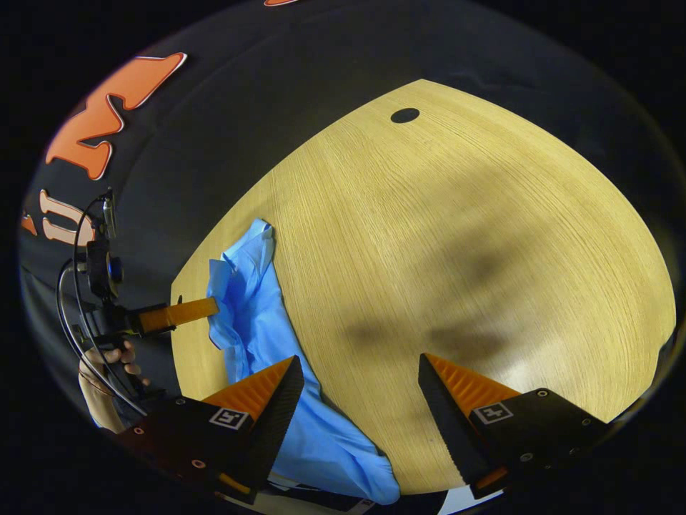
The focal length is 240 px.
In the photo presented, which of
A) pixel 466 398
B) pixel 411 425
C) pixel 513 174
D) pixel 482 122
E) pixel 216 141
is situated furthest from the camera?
pixel 216 141

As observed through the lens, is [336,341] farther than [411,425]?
Yes

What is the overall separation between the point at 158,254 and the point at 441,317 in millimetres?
787

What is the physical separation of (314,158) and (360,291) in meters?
0.319

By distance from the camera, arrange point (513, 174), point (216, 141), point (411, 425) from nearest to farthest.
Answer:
point (411, 425) < point (513, 174) < point (216, 141)

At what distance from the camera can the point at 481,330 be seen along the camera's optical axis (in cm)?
16.5

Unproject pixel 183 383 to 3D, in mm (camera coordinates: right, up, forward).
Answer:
(-523, -451, 491)

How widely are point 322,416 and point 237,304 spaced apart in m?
0.249

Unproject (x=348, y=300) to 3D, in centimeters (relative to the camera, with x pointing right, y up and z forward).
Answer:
(0.6, -5.5, 25.5)

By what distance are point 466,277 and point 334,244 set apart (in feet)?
0.557

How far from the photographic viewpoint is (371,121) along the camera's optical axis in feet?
1.187

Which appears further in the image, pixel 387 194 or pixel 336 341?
pixel 387 194

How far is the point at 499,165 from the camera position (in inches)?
7.89

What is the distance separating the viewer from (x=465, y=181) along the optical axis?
0.221 metres

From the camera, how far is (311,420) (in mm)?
214

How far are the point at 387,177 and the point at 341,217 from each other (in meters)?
0.087

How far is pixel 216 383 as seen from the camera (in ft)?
1.216

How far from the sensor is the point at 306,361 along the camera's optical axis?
0.257m

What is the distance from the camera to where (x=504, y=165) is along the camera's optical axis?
196 millimetres

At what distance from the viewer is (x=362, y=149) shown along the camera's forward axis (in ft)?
1.117

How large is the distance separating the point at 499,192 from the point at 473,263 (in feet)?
0.316

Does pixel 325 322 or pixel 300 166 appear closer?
pixel 325 322

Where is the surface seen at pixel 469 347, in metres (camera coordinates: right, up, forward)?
(0.111, -0.089, 0.166)
